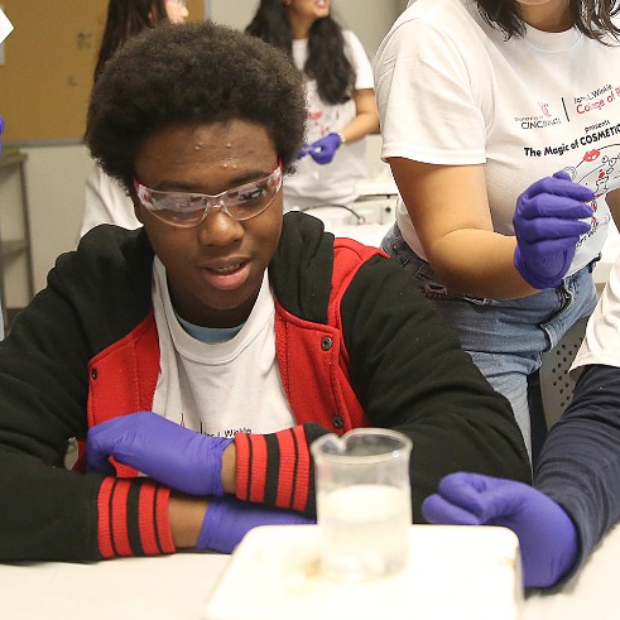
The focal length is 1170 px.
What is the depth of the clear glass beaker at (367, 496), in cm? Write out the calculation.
Opposite edges: (361, 428), (361, 582)
True size: about 10.9 cm
Apparent size = 582 - 428 = 154 px
Depth = focal length * true size / apparent size = 1170 * 10.9 / 154 = 82.8 cm
